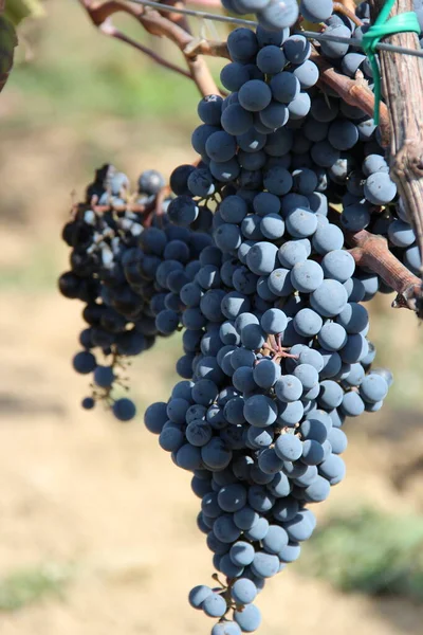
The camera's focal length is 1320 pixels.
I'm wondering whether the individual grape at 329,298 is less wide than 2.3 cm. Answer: Yes.
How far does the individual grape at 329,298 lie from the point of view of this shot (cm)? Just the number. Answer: 46.4
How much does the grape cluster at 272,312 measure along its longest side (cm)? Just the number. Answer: 21.6
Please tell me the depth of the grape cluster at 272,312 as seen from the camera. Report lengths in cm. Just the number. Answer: 46.8
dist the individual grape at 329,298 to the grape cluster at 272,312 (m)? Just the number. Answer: 0.021
